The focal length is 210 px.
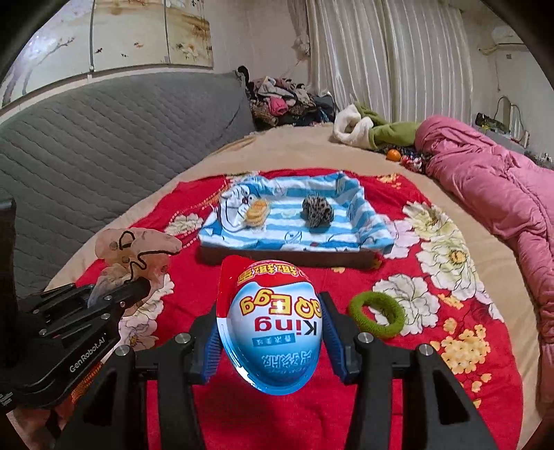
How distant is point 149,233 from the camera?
0.505 ft

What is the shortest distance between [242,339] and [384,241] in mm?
283

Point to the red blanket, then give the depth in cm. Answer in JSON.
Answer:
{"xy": [346, 408], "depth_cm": 15.7}

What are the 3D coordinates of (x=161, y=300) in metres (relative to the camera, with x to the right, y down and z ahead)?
(-0.181, 0.093, 0.295)

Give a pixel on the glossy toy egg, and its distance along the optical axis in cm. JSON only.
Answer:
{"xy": [272, 329], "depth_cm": 7.3}

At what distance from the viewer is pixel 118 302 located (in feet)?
0.399

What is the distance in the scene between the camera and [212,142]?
3.780ft

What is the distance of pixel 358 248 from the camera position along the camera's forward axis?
0.350 m

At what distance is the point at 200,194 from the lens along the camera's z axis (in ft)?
1.991

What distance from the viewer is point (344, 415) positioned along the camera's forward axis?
15.1 cm

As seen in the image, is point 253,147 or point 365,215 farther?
point 253,147

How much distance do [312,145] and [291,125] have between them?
841mm

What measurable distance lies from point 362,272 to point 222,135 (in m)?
1.285

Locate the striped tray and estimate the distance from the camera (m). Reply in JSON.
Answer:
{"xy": [360, 239], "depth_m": 0.356}

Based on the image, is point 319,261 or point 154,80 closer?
point 319,261

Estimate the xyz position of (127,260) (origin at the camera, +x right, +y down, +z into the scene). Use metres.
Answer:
(-0.121, 0.015, 0.143)

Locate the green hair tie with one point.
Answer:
(377, 313)

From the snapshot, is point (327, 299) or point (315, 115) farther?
point (315, 115)

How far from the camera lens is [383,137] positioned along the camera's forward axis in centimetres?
80.8

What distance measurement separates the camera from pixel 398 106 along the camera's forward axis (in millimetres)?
1836

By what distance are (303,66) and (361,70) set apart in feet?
2.337
